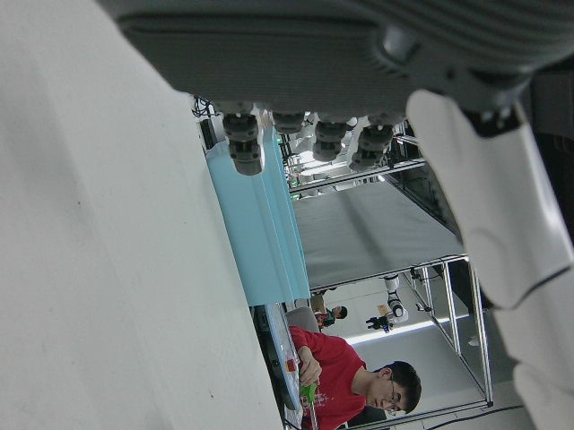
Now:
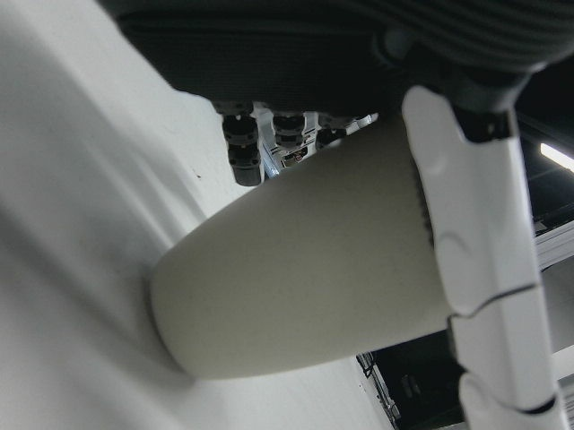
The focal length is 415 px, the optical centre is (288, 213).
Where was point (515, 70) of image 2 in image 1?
on the gripper
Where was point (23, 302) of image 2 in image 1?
out of view
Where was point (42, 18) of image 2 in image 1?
[156, 335]
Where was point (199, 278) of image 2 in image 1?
out of view
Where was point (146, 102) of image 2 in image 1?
[194, 350]
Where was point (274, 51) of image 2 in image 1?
on the gripper
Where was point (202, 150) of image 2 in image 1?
[221, 364]
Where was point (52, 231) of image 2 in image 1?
out of view
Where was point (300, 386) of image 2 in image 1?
out of view
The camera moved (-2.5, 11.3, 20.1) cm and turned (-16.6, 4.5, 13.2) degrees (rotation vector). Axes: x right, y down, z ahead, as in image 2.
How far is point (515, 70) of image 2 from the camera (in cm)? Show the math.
Match in image 1: it moves with the camera, so can't triangulate
Depth by eye ≈ 6.5 cm
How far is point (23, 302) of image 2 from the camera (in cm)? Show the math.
Match in image 1: out of view, so can't triangulate
Depth by eye ≈ 10.0 cm
